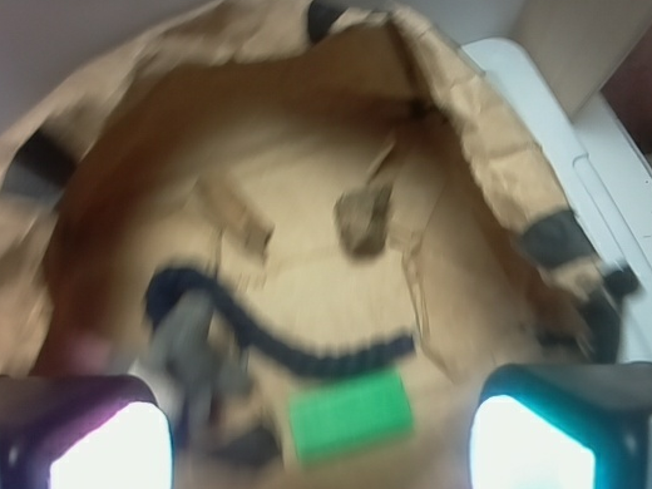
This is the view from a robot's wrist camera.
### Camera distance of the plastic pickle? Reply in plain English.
I can't see the plastic pickle here.

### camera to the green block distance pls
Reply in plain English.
It's roughly 0.204 m from the lens.

